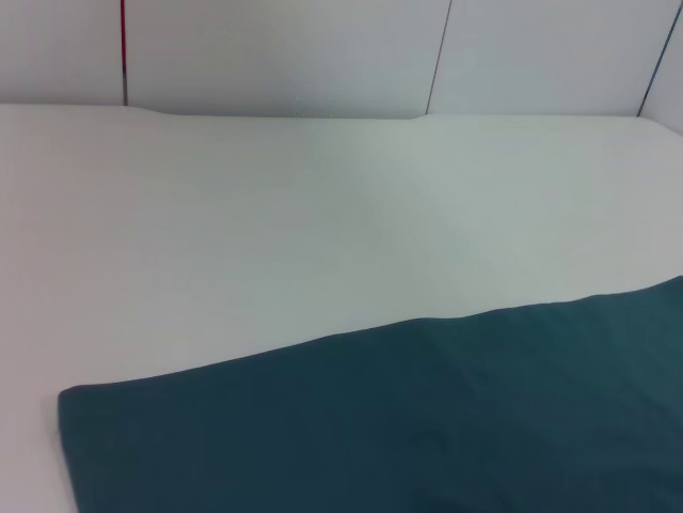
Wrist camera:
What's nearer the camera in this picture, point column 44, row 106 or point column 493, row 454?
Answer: Point column 493, row 454.
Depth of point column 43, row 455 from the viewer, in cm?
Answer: About 35.1 cm.
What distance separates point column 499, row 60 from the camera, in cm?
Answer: About 86.4 cm.
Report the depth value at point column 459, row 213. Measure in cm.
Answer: About 65.3 cm.
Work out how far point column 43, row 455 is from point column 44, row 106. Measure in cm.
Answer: About 49.9 cm.
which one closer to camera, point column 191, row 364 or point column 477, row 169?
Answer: Point column 191, row 364.
